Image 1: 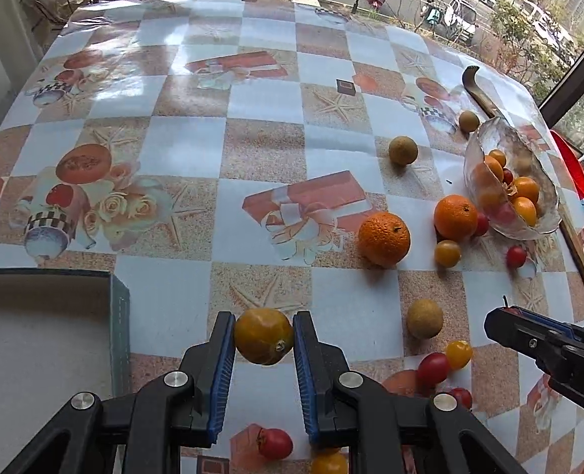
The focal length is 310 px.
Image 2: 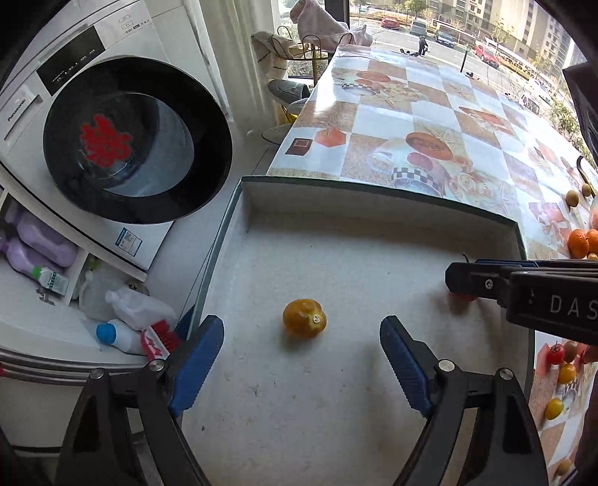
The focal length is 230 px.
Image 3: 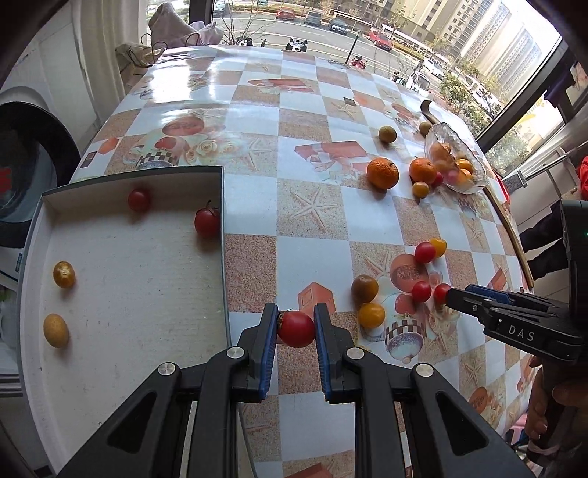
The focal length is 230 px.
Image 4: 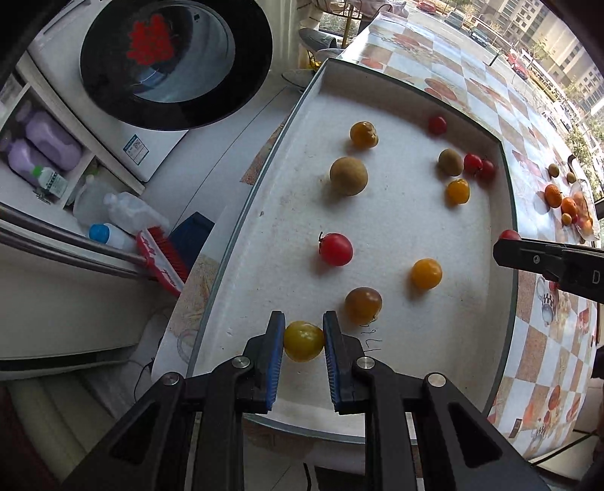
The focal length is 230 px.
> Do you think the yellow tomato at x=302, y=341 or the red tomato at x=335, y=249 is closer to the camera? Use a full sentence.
Looking at the yellow tomato at x=302, y=341 and the red tomato at x=335, y=249, what sits nearer the lens is the yellow tomato.
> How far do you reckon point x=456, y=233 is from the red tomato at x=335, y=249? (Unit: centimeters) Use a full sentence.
The vector from point x=456, y=233 to the red tomato at x=335, y=249 has a length of 11.5cm.
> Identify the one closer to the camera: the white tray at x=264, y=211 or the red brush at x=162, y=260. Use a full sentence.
In the depth comparison of the white tray at x=264, y=211 and the red brush at x=162, y=260, the closer one is the white tray.
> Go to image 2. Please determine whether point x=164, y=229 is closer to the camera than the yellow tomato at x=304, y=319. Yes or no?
No.
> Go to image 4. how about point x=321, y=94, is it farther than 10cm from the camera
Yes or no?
Yes.
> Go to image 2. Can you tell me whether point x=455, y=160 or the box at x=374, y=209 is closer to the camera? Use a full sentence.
Looking at point x=455, y=160 and the box at x=374, y=209, what sits nearer the lens is the box at x=374, y=209.
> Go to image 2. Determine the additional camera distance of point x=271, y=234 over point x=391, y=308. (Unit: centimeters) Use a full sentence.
The depth of point x=271, y=234 minus the depth of point x=391, y=308 comes out to 2.8cm.
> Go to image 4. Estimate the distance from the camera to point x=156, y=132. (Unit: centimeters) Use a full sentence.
The photo places point x=156, y=132 at a depth of 60.4cm.
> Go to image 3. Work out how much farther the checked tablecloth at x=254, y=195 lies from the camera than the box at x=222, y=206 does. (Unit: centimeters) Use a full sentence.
The checked tablecloth at x=254, y=195 is farther from the camera than the box at x=222, y=206 by 5.1cm.
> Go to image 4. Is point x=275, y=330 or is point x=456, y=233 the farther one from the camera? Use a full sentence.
Seen from the camera, of point x=275, y=330 and point x=456, y=233 the further one is point x=456, y=233.
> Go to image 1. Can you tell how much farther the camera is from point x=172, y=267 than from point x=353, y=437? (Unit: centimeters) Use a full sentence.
Relative to point x=353, y=437, point x=172, y=267 is further back by 12.8cm.
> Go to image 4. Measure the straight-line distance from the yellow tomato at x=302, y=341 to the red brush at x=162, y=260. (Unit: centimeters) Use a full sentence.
From the yellow tomato at x=302, y=341 to the red brush at x=162, y=260 it is 52.2cm.
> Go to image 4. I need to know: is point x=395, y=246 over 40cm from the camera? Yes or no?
No.
